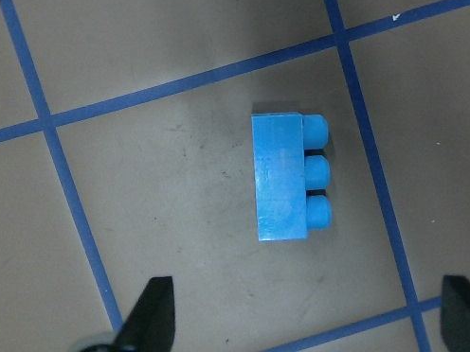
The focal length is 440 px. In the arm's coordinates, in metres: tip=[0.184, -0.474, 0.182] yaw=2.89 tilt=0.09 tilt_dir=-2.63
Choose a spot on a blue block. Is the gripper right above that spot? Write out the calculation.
Blue block: pixel (287, 174)
Where the gripper would land: (280, 192)
Error right in the image: about 0.006 m
Error up in the image: about 0.014 m
Image right, in the arm's axes = (cos(yaw), sin(yaw)) = (cos(2.89), sin(2.89)) = (-0.969, 0.249)
Image up, in the arm's axes = (-sin(yaw), cos(yaw)) = (-0.249, -0.969)
Move = error right * image right + error up * image up = 0.006 * (-0.969, 0.249) + 0.014 * (-0.249, -0.969) = (-0.009, -0.012) m
Goal = tip + move = (0.184, -0.474) + (-0.009, -0.012) = (0.175, -0.486) m
Distance to move = sqrt((-0.009)^2 + (-0.012)^2) = 0.015 m
Lined up (within 0.02 m)? 0.015 < 0.02, so yes
